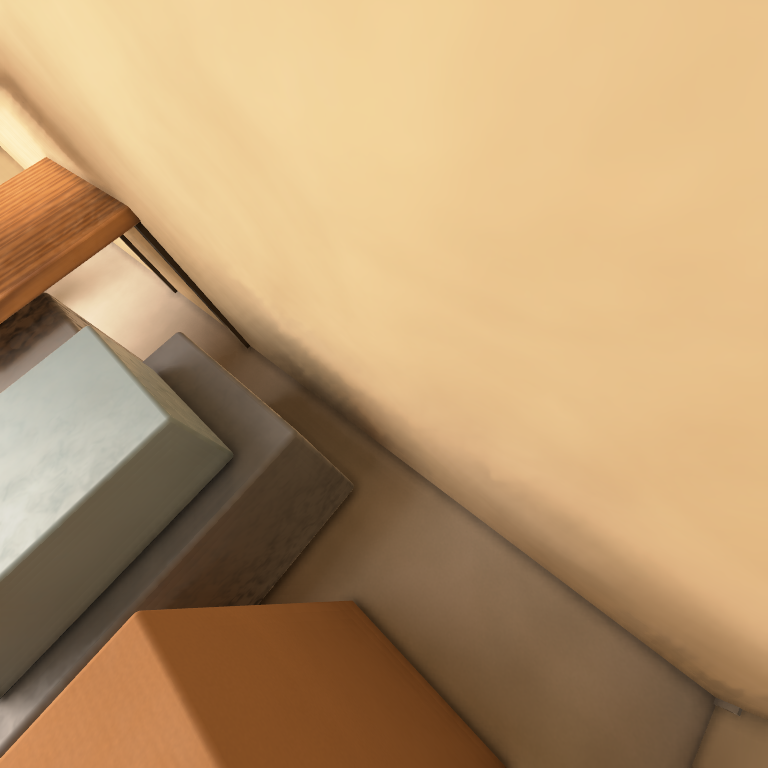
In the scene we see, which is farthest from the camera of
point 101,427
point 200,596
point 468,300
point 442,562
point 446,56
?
point 442,562

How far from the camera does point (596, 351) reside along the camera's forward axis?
271 millimetres

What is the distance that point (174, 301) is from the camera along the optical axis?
6.761 ft

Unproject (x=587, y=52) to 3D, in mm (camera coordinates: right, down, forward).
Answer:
(85, -138, 148)

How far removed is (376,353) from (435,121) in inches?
16.00

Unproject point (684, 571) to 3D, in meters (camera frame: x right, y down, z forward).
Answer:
(0.382, 0.238, 0.453)

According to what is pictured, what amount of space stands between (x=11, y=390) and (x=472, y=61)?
42.99 inches

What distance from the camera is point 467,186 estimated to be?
236 millimetres

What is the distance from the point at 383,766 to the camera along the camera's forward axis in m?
0.488

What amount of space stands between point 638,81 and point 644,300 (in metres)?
0.114

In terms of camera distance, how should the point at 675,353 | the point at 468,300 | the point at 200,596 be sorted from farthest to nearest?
the point at 200,596, the point at 468,300, the point at 675,353

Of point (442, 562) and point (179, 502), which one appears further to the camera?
point (442, 562)

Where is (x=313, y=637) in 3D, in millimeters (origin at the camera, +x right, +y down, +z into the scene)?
(-132, 476, 670)

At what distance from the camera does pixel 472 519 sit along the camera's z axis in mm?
1154

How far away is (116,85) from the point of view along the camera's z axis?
486mm

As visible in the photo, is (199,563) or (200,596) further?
(200,596)

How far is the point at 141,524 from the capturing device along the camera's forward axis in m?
0.735

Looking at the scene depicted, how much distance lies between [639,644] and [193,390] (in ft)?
4.454

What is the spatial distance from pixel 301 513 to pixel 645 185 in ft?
3.560

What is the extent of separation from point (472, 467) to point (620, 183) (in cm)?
63.5

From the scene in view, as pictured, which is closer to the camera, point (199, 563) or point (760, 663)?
point (760, 663)

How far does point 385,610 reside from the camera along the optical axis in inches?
42.43

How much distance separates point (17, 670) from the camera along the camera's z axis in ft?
2.234
